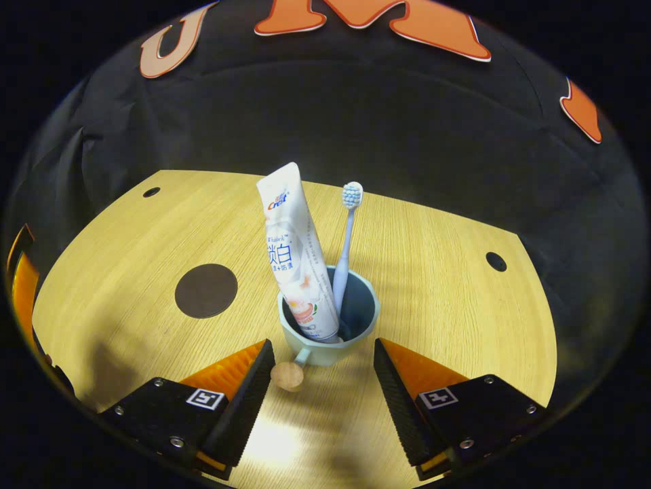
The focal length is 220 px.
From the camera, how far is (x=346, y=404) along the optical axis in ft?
0.520

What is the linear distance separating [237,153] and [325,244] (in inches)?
12.68

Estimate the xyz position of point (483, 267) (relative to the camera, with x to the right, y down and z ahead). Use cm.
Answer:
(28.1, 4.3, 30.9)

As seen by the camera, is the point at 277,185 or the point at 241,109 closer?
the point at 277,185

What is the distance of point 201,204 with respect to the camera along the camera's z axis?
0.393 m

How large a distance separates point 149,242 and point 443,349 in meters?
0.507

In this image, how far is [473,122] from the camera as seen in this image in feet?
0.753

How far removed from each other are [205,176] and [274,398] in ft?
1.841

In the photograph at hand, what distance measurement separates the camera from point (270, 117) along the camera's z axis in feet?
1.075

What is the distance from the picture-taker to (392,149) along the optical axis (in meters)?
0.333

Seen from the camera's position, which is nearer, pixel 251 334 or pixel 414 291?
pixel 251 334

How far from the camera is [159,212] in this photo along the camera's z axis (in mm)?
373

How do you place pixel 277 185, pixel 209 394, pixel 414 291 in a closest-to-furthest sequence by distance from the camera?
pixel 209 394 → pixel 277 185 → pixel 414 291

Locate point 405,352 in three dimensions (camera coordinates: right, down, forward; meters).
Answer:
(0.052, 0.078, 0.116)

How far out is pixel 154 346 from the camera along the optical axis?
7.08 inches

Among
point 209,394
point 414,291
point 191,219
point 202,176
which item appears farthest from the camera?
point 202,176

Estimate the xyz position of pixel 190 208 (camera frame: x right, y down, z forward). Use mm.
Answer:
(-281, -88, 385)

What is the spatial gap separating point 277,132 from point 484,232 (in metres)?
0.485

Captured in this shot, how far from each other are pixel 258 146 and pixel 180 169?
297 mm

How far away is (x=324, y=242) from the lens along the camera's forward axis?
1.086 feet

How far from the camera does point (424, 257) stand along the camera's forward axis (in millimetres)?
318

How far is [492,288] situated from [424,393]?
31.7 cm

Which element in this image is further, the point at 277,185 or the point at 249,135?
the point at 249,135
